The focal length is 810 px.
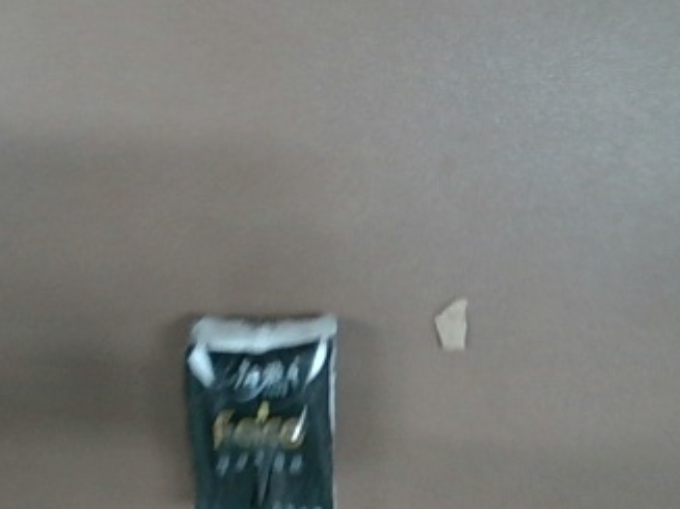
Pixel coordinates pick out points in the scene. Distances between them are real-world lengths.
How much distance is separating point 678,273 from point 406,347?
100 millimetres

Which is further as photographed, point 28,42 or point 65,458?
point 65,458

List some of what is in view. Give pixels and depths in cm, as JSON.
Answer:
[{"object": "black snack wrapper", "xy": [267, 424], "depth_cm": 28.5}, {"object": "small paper scrap", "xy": [452, 329], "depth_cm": 30.2}]

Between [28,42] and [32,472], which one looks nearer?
[28,42]

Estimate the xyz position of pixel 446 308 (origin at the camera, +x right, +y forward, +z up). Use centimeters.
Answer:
(3.8, 30.1, -2.0)

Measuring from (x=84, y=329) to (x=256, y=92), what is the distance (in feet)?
0.36

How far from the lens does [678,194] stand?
11.78 inches

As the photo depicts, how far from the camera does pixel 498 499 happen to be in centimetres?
31.3

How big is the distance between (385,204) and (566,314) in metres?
0.08

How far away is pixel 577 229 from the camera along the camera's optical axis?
0.30 metres

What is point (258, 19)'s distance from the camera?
284 mm

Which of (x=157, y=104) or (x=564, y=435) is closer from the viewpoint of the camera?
(x=157, y=104)

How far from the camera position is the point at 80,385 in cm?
29.9

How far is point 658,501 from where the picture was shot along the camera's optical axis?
316mm

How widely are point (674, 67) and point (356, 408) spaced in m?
0.16

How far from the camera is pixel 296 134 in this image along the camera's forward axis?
290mm

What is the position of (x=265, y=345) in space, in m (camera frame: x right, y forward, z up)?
(-0.027, 0.285, -0.033)

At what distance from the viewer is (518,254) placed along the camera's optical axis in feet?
0.98
